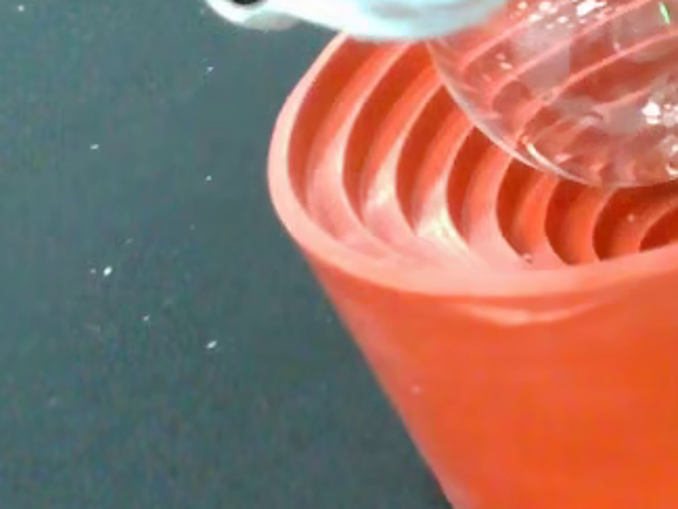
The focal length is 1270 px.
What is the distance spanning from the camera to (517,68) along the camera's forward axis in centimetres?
14.5

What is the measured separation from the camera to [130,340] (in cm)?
23.2

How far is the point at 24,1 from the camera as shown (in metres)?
0.39

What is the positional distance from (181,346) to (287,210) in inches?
3.23

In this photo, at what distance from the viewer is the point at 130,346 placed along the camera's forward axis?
0.23m

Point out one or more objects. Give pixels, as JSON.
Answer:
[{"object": "clear bulb", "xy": [647, 32]}]

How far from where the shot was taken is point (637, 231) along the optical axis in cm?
16.0

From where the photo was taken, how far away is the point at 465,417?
135mm

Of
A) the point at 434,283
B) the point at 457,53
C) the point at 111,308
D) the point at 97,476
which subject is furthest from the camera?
the point at 111,308

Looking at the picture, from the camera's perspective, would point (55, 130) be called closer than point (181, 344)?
No

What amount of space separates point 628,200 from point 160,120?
154mm

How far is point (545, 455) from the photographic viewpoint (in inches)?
5.12

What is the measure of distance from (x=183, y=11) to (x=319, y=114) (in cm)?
17.7

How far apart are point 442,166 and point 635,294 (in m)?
0.06

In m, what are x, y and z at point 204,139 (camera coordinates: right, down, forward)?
(-0.028, -0.024, 0.279)

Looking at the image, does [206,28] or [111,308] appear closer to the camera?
[111,308]

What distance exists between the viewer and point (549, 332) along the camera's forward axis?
0.12m

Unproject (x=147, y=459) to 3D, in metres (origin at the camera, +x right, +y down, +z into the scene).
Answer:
(-0.030, 0.033, 0.205)
